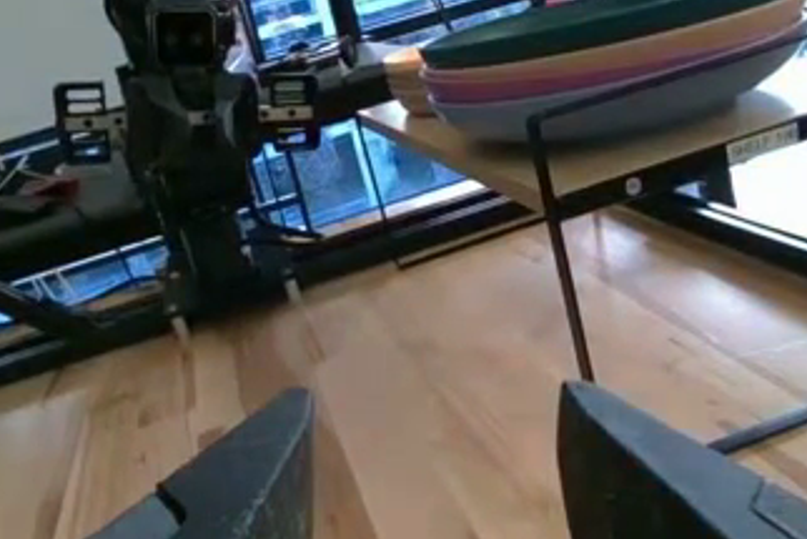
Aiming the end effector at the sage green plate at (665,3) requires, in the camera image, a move up.
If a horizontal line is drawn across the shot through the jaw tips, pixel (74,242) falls above it.
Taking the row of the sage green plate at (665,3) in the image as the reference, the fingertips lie below it.
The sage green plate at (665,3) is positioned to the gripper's right.
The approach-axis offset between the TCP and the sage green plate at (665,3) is 25.3 cm.
